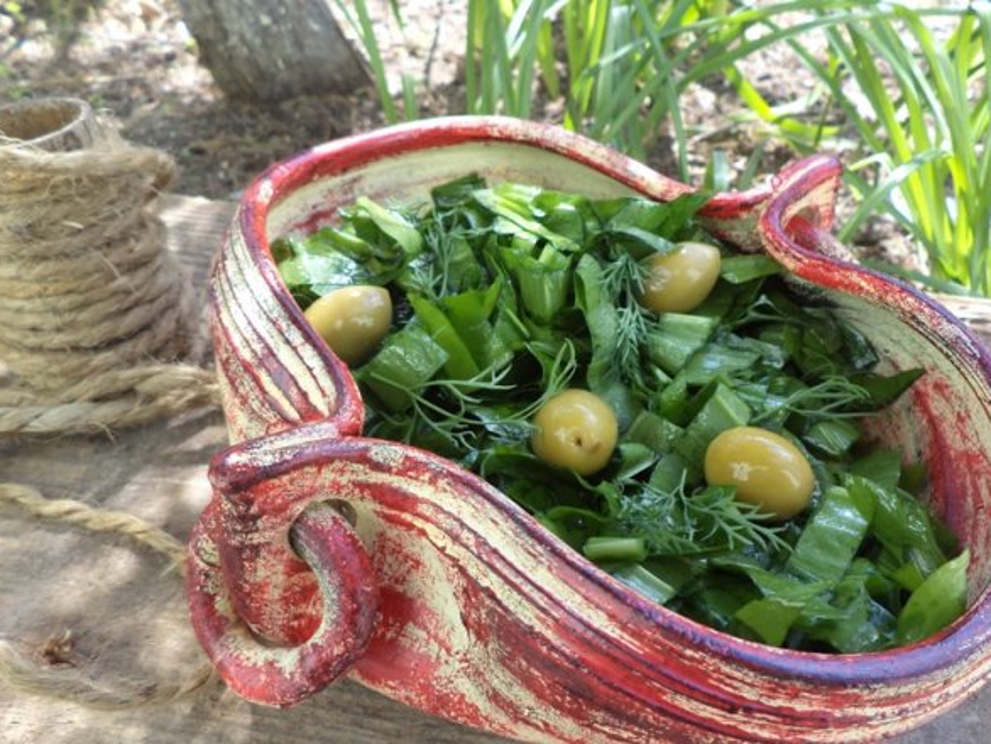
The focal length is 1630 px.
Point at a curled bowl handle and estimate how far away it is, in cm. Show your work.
Position in the image: (325, 589)
Edge pixels: (207, 651), (369, 562)
Size in pixels = sqrt((369 - 207)**2 + (651 - 562)**2) = 185 px
True size ~ 3.6 cm
Depth = focal length * true size / size in pixels = 1630 * 3.6 / 185 = 31.7 cm
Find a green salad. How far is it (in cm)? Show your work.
Position in the image: (643, 404)
Edge pixels: (328, 227), (963, 592)
Size in pixels = sqrt((963 - 328)**2 + (592 - 227)**2) = 732 px
True size ~ 16.9 cm
Depth = focal length * true size / size in pixels = 1630 * 16.9 / 732 = 37.6 cm
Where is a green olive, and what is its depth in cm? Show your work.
Position in the image: (761, 470)
Edge pixels: (711, 442), (810, 496)
Size in pixels = sqrt((810 - 711)**2 + (496 - 442)**2) = 113 px
True size ~ 2.5 cm
Depth = focal length * true size / size in pixels = 1630 * 2.5 / 113 = 36.1 cm
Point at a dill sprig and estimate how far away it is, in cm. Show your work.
Position in the image: (694, 519)
Edge pixels: (619, 508), (787, 543)
Size in pixels = sqrt((787 - 619)**2 + (543 - 508)**2) = 172 px
True size ~ 3.7 cm
Depth = focal length * true size / size in pixels = 1630 * 3.7 / 172 = 35.1 cm
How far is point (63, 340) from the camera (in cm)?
46.8
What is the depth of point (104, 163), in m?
0.433
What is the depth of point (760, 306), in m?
0.405
